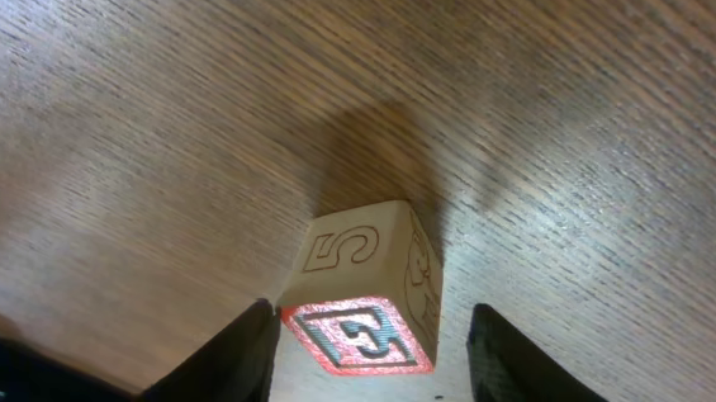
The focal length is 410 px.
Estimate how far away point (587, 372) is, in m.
0.135
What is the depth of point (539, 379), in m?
0.061
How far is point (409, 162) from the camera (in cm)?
9.9
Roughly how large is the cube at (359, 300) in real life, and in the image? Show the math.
Real size: about 4.0 cm
Opposite edges: (359, 208), (359, 374)
Size in the image = 374 - 208 = 166 px
